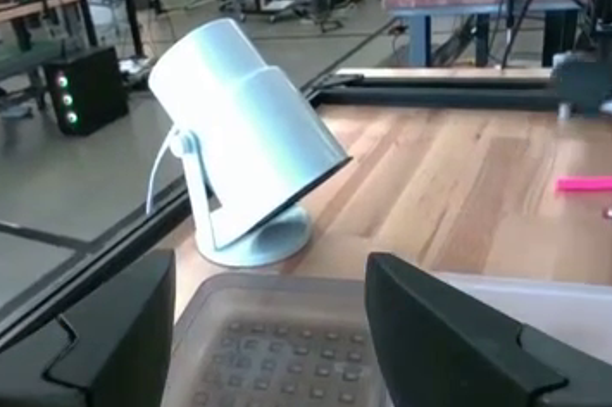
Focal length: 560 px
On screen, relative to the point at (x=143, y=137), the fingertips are lower.
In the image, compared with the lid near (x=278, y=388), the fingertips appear higher.
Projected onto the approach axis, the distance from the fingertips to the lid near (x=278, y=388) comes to 18 centimeters.
